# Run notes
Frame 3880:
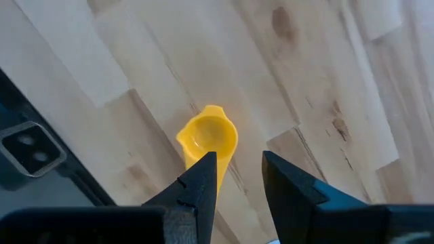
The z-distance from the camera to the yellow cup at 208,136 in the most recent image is 22.2cm.
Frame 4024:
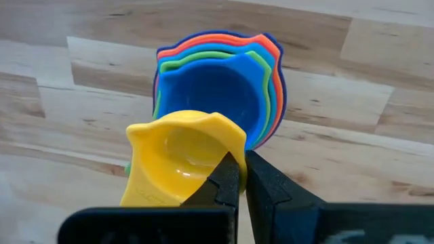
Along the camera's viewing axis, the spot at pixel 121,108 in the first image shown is 22.1cm out.
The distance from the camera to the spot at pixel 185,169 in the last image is 12.1cm.
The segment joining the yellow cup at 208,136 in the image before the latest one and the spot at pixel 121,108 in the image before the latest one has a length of 9.3cm.
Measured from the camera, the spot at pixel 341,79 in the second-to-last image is 22.9cm away.
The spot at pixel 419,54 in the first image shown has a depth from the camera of 22.7cm.
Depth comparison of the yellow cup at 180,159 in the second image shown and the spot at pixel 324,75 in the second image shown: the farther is the spot at pixel 324,75 in the second image shown.
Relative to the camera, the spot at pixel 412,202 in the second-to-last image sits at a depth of 28.0cm.
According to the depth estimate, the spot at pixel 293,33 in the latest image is 16.8cm from the camera.
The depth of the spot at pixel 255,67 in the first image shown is 21.9cm.
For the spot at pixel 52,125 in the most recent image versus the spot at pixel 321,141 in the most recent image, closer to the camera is the spot at pixel 321,141 in the most recent image.
